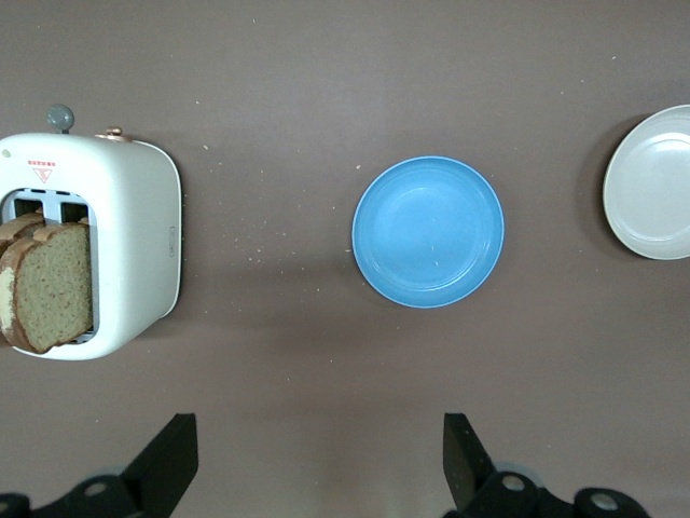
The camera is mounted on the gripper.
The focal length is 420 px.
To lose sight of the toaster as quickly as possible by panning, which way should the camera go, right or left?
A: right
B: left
A
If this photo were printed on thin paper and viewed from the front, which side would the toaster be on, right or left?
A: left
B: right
A
